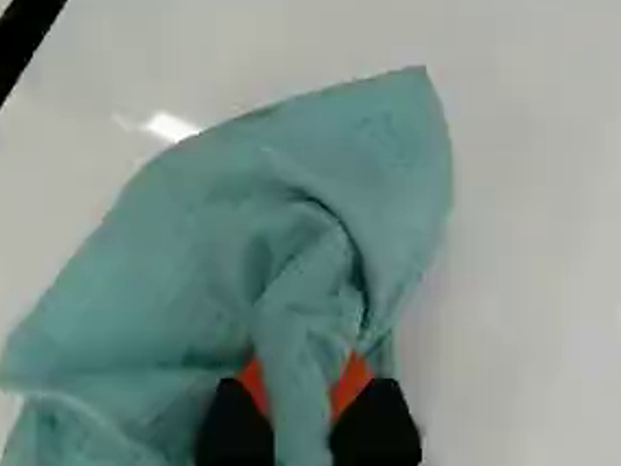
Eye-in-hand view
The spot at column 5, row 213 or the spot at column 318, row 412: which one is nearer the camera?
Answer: the spot at column 318, row 412
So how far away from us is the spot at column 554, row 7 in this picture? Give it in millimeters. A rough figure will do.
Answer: 278 mm
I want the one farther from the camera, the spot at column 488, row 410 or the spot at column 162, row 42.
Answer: the spot at column 162, row 42
